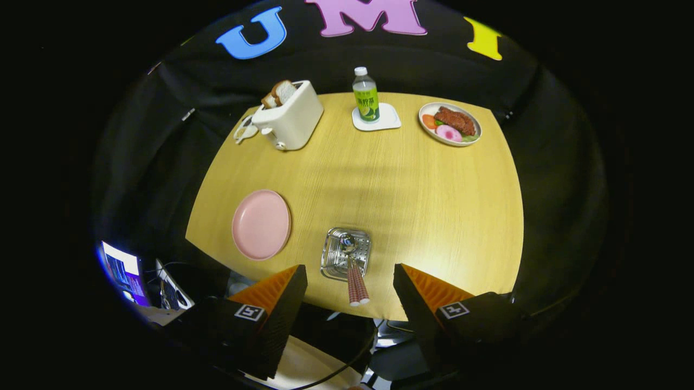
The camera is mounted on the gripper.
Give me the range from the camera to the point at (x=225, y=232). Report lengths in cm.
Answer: About 43.7 cm.
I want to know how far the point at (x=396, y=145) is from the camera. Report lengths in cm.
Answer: About 43.5 cm.
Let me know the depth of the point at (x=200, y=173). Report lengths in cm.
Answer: About 79.6 cm.
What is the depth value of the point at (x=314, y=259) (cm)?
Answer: About 35.8 cm.
